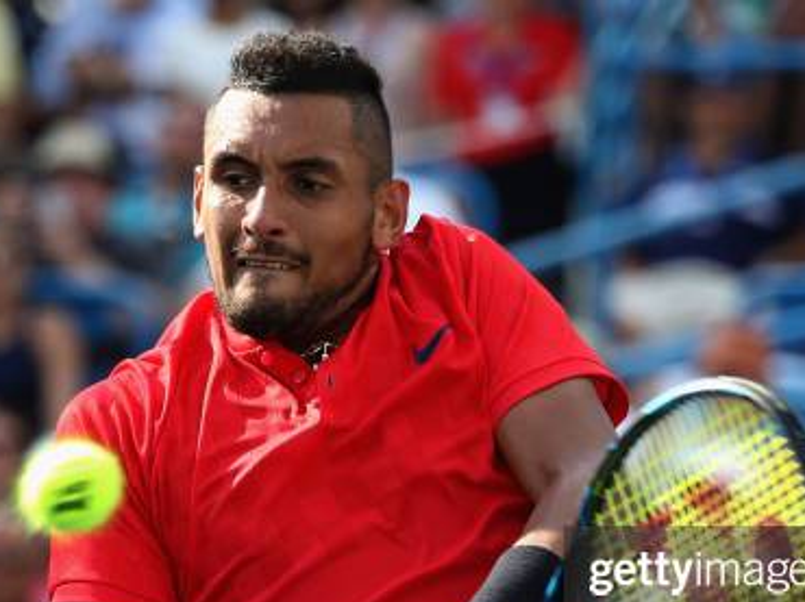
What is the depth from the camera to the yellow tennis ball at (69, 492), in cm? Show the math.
Edges: (14, 486), (125, 486)
Physical size parallel to the image plane ≈ 16.5 cm
Size in pixels = 125 − 14 = 111 px
Focal length ≈ 4960 px
Depth = focal length × physical size ÷ size in pixels = 4960 × 16.5 ÷ 111 = 737.3 cm
